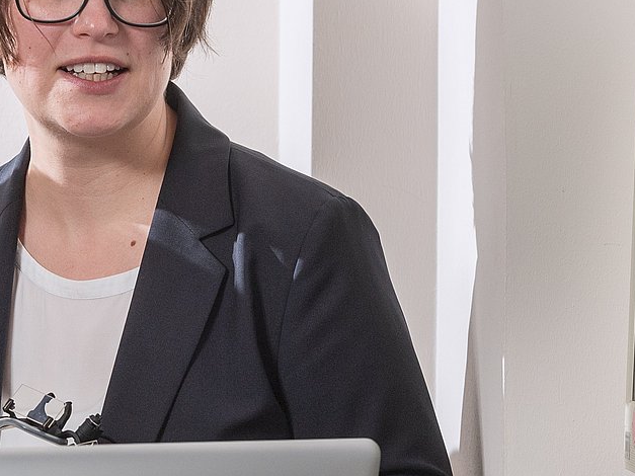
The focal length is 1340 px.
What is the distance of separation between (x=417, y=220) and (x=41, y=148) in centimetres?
66

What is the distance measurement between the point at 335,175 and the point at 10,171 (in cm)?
56

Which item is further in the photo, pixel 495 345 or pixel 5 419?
pixel 495 345

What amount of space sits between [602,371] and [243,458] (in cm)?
89

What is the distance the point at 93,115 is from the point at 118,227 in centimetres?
16

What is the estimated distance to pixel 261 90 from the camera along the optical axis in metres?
2.26

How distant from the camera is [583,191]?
70.9 inches

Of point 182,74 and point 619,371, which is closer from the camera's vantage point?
point 619,371

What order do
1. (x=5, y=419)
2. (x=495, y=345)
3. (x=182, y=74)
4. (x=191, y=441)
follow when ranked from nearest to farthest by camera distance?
(x=5, y=419) < (x=191, y=441) < (x=495, y=345) < (x=182, y=74)

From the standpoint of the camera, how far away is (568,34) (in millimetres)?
1764

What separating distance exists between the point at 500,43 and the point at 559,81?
93mm

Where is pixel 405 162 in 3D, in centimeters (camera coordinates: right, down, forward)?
(13, -12, 211)

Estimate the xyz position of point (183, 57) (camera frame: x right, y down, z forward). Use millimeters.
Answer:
(-175, -236, 1741)

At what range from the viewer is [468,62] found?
1.93 meters

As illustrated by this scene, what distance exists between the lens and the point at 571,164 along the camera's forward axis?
179 centimetres

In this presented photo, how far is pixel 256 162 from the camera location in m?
1.69

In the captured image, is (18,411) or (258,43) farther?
(258,43)

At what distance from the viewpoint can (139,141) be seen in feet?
5.59

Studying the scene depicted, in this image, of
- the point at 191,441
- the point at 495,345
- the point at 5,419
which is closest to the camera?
the point at 5,419

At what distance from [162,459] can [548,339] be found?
0.88 m

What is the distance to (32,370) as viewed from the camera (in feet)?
5.25

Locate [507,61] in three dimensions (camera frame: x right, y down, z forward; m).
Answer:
(0.24, -0.23, 1.75)

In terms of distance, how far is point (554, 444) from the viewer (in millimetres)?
1802
